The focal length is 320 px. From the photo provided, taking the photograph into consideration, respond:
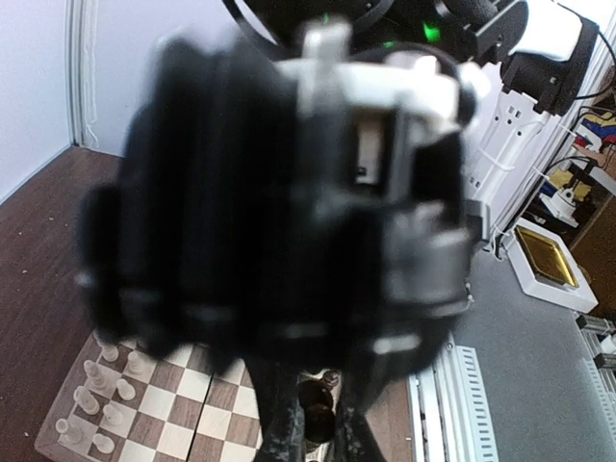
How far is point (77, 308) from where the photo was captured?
1.046 feet

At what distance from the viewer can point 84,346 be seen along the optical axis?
27.0 cm

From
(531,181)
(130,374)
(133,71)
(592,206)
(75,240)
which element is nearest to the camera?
(130,374)

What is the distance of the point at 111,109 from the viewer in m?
0.57

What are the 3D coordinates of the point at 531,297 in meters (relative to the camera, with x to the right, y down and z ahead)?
(0.472, 0.126, 0.597)

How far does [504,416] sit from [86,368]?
51.2 centimetres

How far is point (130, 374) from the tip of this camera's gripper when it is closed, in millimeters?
267

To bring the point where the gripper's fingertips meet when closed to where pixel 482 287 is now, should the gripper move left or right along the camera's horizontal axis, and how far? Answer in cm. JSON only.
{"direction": "right", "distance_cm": 32.3}

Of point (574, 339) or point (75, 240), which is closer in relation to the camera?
point (75, 240)

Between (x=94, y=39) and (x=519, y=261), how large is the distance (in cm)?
104.7

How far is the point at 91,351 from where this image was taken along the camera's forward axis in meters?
0.27

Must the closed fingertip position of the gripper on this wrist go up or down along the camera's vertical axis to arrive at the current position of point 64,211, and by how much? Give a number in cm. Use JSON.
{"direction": "up", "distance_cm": 10.0}

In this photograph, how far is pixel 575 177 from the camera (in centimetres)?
96.4

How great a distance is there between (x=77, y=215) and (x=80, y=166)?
0.17 m

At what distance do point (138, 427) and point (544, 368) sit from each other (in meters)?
0.61

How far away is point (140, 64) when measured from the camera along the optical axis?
51.3 centimetres

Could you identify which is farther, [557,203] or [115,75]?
[557,203]

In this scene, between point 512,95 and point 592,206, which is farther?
point 592,206

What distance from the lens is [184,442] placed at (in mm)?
238

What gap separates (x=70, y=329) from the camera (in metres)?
0.30

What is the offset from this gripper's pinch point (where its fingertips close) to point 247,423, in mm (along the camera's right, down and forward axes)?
(-67, 122, 179)

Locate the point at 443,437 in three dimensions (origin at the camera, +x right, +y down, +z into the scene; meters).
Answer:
(0.158, 0.246, 0.333)

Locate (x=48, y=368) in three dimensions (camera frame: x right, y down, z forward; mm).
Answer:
(-294, 140, 253)

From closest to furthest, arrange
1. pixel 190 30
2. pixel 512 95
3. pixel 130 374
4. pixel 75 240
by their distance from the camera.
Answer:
pixel 130 374 < pixel 512 95 < pixel 75 240 < pixel 190 30

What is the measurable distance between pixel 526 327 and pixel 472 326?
0.495ft

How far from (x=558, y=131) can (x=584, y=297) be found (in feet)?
1.32

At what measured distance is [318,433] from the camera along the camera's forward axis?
0.276 ft
